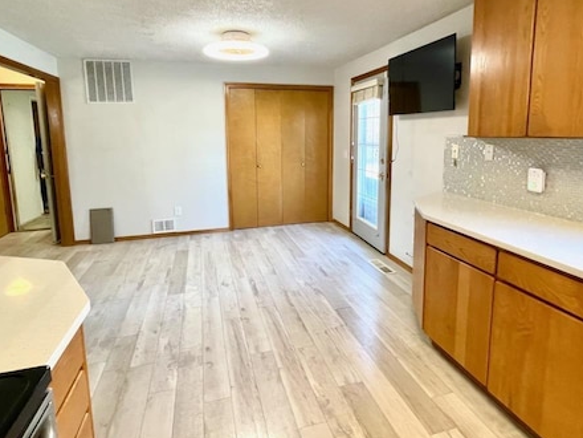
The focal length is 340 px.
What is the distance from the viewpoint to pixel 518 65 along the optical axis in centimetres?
164

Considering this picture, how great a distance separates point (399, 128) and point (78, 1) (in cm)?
282

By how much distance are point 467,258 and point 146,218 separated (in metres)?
3.97

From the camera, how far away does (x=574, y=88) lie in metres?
1.41

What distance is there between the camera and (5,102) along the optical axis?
4.89 metres

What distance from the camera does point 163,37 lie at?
121 inches

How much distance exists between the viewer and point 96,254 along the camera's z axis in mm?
4140

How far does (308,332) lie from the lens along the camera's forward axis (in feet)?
8.30

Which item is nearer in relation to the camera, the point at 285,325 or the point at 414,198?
the point at 285,325

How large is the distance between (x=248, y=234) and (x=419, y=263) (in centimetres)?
285

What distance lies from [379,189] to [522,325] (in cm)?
244

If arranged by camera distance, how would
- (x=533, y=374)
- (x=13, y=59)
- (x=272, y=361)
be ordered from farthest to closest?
1. (x=13, y=59)
2. (x=272, y=361)
3. (x=533, y=374)

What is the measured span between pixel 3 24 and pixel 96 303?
2.38 meters

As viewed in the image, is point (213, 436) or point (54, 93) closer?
point (213, 436)

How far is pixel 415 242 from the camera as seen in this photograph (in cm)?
241

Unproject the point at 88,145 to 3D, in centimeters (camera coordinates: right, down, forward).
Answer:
(-248, -93, 422)

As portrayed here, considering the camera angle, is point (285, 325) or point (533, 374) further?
point (285, 325)

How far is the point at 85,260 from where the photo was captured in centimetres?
394

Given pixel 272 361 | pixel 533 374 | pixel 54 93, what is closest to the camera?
pixel 533 374

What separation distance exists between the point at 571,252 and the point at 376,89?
8.87ft

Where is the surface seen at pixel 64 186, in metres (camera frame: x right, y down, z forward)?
(-2.73, -0.43, 4.23)

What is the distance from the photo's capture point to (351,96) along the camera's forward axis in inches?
168

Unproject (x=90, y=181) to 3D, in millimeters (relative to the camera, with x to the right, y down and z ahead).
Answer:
(-2479, -503, 4340)
